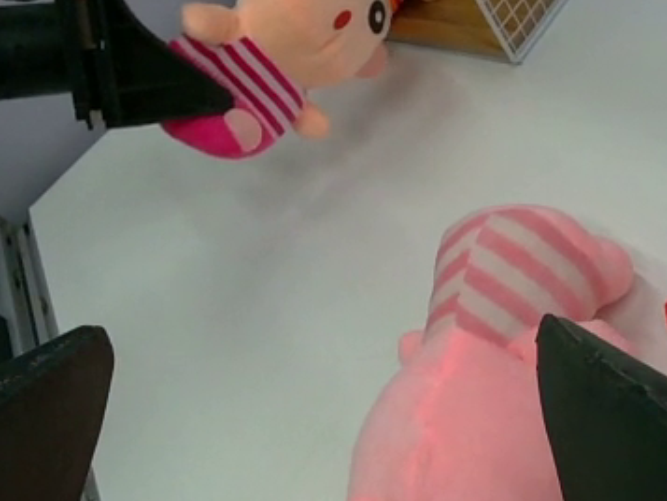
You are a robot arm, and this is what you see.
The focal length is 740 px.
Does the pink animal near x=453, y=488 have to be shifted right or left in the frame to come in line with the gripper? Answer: Left.
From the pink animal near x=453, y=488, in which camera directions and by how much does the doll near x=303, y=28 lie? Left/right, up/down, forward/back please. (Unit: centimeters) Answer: 6.9 cm left, then 22.8 cm up, then 16.1 cm forward.
